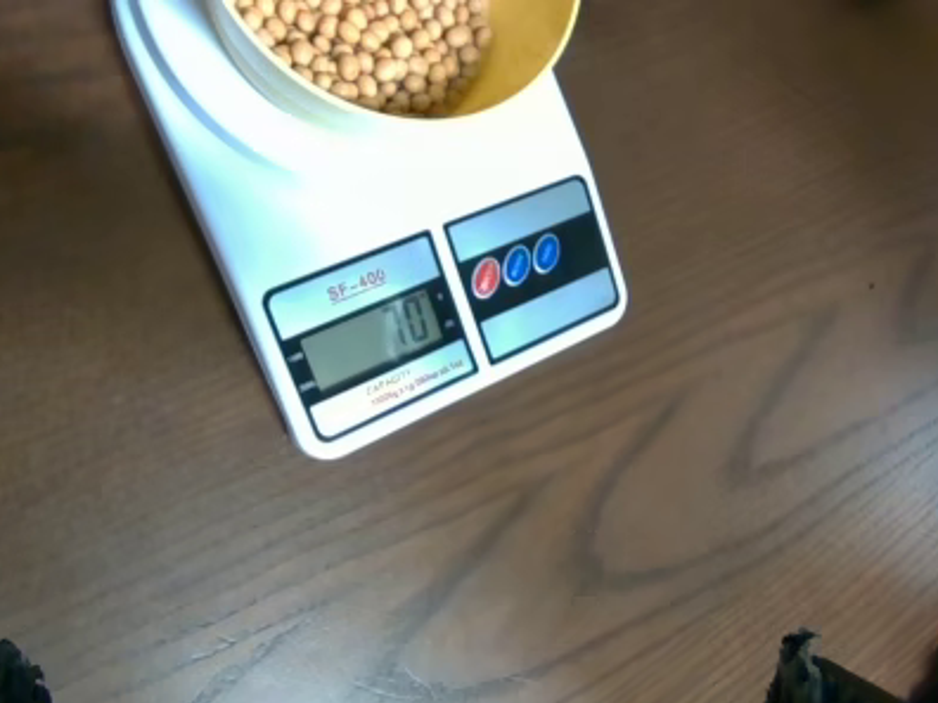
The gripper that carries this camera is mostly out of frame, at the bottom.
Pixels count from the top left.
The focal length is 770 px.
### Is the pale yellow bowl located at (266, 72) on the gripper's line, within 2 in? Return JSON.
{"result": false}

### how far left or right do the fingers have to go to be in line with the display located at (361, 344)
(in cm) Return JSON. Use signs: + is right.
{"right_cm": -1.8}

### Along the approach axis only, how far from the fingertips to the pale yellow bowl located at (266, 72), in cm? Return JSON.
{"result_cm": 16.9}

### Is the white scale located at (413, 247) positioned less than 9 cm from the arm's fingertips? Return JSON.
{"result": false}

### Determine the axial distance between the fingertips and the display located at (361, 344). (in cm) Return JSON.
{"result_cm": 18.4}

